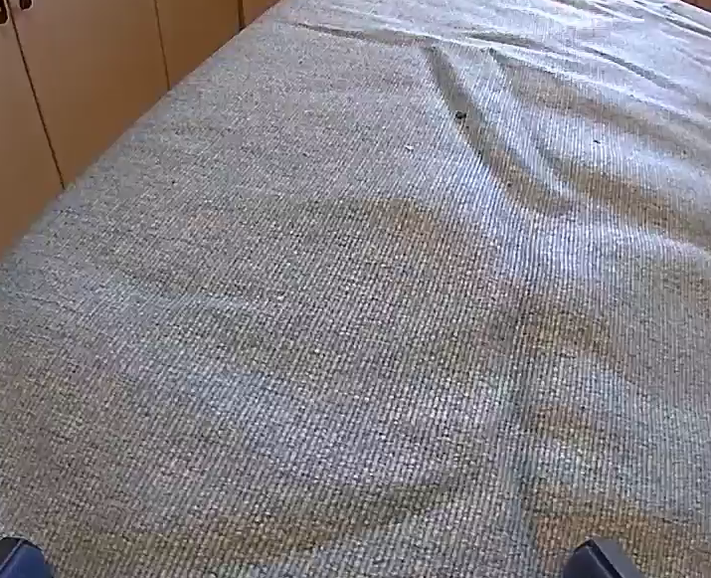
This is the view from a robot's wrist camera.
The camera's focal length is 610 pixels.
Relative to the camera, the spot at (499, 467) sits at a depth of twelve centimetres.
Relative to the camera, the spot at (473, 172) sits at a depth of nineteen centimetres.
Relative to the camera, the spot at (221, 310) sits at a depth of fifteen centimetres.
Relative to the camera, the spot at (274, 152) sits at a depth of nineteen centimetres.
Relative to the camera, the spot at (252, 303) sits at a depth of fifteen centimetres.
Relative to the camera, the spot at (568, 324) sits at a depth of fifteen centimetres.
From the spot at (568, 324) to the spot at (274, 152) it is ten centimetres.
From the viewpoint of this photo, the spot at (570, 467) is twelve centimetres away.
